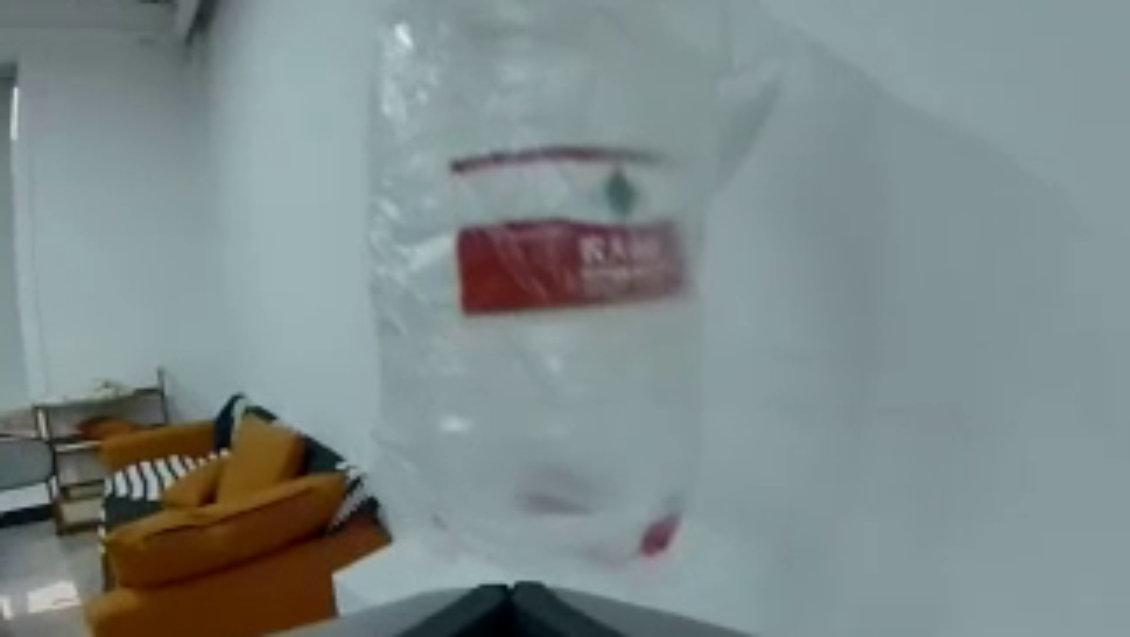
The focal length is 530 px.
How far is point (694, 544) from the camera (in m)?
0.522
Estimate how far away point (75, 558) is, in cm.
191.1
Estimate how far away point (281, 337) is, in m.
1.627
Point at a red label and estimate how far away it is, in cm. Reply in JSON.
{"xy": [575, 271], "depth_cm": 31.7}
